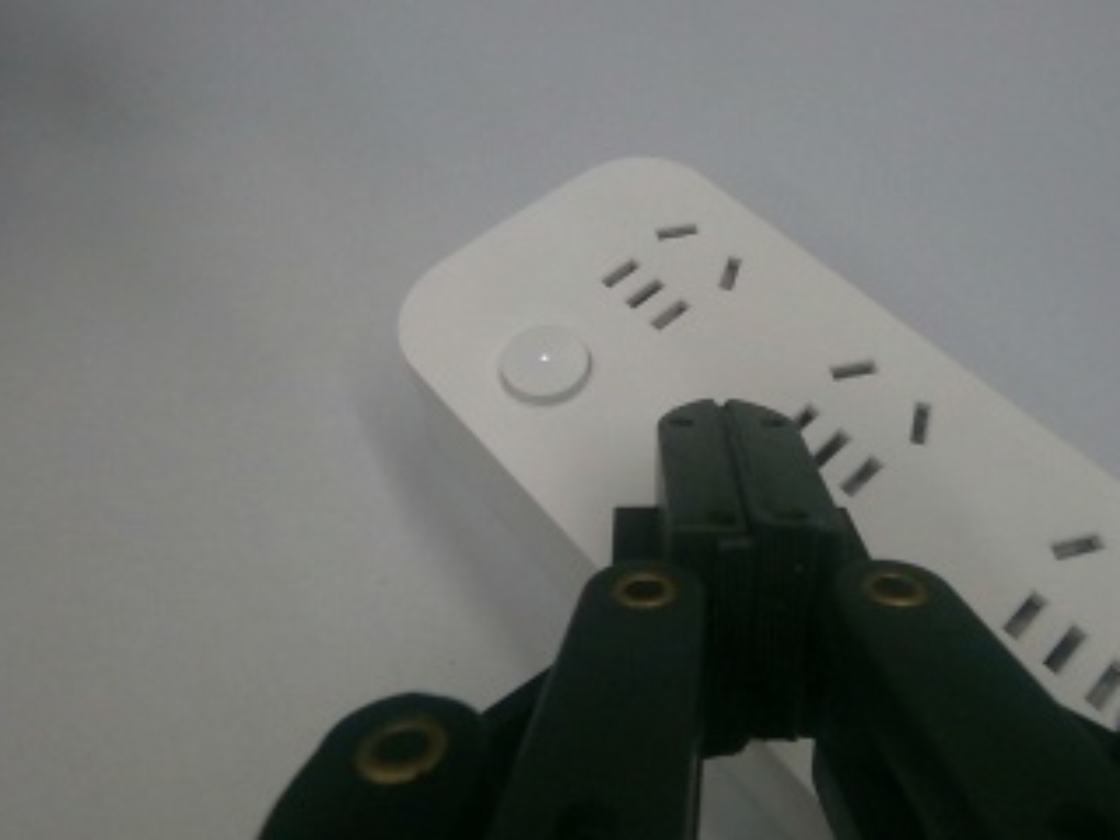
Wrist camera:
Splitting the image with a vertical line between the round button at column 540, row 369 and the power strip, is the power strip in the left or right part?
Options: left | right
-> right
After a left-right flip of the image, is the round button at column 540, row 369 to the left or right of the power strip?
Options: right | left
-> right
